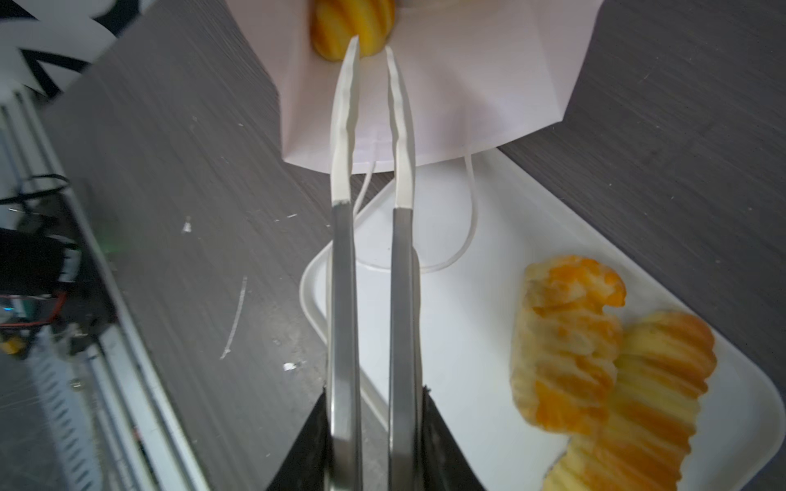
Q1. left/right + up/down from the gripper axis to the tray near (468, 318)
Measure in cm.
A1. 8.0 to the right / 6.7 down

